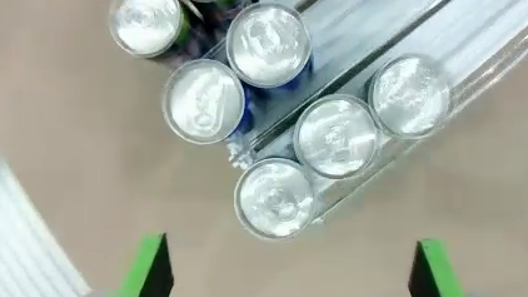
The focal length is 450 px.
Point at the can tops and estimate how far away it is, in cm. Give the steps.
Pixel: (272, 44)
Endpoints: (225, 46), (310, 46)
Apparent size = 310 - 225 = 85 px
Real size ≈ 5.2 cm
Depth = focal length · real size / apparent size = 450 · 5.2 / 85 = 27.5 cm
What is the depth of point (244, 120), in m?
0.29
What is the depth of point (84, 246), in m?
0.43
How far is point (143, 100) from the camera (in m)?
0.42
